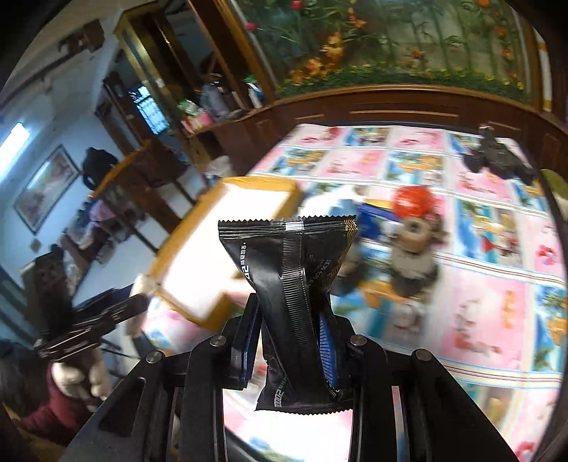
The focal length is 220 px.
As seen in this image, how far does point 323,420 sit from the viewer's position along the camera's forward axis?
0.153 m

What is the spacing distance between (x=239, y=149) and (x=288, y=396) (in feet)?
5.527

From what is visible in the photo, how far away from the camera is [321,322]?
0.086 metres

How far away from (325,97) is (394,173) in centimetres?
101.5

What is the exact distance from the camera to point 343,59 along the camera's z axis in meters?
0.869

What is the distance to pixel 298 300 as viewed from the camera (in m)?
0.082

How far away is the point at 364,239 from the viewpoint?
0.277 meters

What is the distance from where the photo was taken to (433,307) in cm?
18.5

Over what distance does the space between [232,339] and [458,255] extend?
262 mm

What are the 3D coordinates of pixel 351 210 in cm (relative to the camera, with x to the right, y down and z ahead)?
(9.6, -5.0, 32.1)

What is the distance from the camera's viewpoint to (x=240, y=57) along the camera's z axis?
117.0 centimetres

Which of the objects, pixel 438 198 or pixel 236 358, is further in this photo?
pixel 438 198

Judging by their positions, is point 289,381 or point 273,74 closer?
point 289,381

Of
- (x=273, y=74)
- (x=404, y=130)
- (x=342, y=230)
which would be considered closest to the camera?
(x=342, y=230)

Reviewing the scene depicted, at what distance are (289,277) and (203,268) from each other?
285 mm

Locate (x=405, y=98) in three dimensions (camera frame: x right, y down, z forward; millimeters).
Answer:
(607, -740, 830)

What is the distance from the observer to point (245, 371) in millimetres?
65

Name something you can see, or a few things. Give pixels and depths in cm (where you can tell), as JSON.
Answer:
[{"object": "patterned cloth", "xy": [479, 302]}, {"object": "orange bag", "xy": [414, 201]}, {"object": "black foil packet", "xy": [295, 284], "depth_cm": 8.3}]
